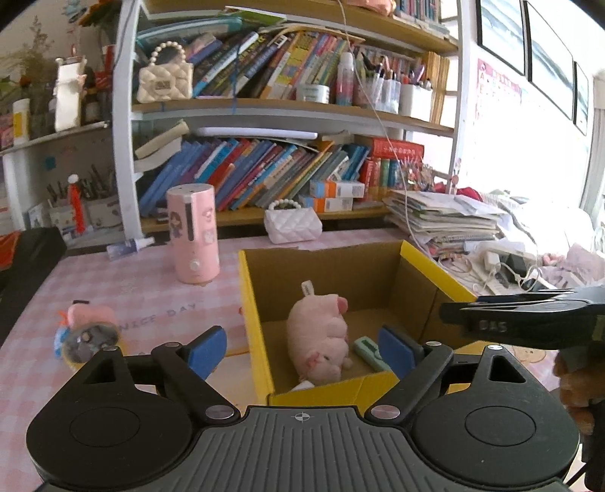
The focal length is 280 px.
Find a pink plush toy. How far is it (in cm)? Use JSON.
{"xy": [318, 342], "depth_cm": 28.9}
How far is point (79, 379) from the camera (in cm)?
6.1
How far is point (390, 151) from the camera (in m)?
0.816
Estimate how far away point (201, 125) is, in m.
0.631
